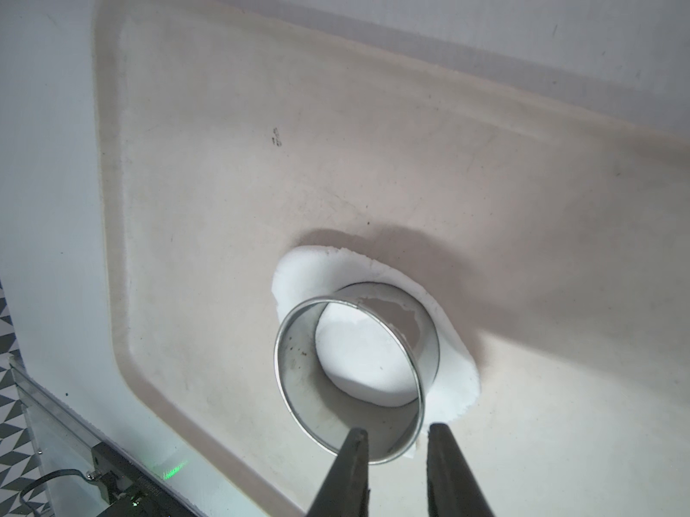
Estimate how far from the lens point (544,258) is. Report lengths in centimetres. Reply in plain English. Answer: I'd say 10.1 centimeters.
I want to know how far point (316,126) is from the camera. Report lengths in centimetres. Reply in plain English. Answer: Close to 13.1 centimeters.
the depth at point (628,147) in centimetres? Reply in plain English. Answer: About 8.4 centimeters.
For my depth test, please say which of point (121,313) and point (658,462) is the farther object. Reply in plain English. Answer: Point (121,313) lies farther out.
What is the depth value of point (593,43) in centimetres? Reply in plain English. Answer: 8.3 centimeters or so.
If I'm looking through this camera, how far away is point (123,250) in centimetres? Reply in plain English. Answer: It's 22.5 centimeters away.
